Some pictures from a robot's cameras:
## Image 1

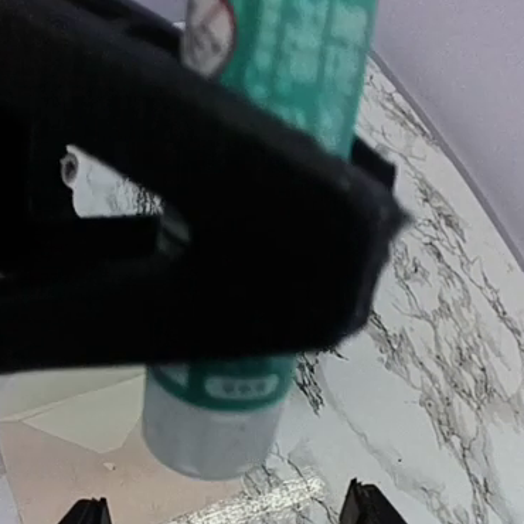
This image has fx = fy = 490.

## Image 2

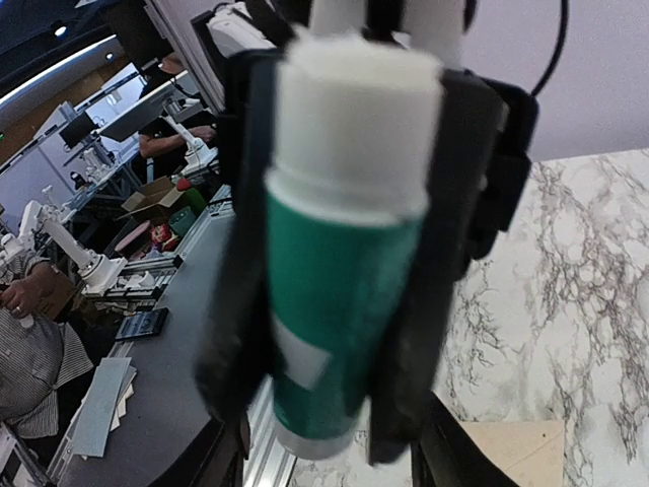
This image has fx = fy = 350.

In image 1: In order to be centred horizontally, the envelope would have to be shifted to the right.
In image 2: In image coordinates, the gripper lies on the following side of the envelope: left.
